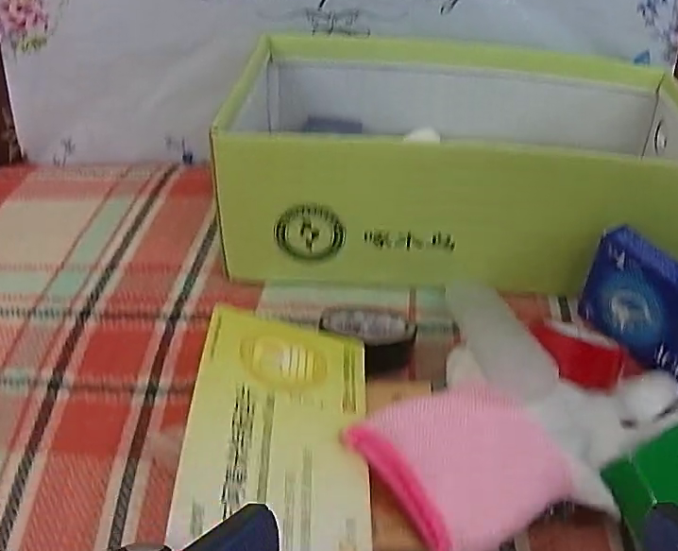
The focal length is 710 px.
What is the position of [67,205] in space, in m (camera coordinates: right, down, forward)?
(-0.185, -0.049, 0.451)

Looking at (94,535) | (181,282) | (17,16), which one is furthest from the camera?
(17,16)

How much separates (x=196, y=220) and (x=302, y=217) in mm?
107

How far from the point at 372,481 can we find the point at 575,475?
0.07 meters

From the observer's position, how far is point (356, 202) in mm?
345

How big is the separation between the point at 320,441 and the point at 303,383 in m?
0.03

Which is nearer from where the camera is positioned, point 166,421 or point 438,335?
point 166,421

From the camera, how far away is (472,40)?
449 millimetres

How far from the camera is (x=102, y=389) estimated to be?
0.32 metres

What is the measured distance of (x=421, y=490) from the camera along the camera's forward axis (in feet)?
0.74

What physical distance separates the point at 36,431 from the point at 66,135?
0.28 m

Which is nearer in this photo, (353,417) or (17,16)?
(353,417)

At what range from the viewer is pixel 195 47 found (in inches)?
18.14

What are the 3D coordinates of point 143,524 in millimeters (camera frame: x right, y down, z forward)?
(-81, 96, 260)

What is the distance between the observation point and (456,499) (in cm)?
22.3

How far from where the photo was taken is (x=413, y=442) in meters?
0.24

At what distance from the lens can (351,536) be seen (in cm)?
21.4

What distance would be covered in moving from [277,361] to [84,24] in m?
0.32

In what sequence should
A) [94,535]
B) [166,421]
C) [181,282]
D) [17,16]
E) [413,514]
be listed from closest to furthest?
[413,514] < [94,535] < [166,421] < [181,282] < [17,16]

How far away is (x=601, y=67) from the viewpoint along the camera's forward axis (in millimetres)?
443

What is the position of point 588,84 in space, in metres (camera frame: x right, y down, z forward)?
(0.167, -0.135, 0.450)

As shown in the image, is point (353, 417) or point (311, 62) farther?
point (311, 62)

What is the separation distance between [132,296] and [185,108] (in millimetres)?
175
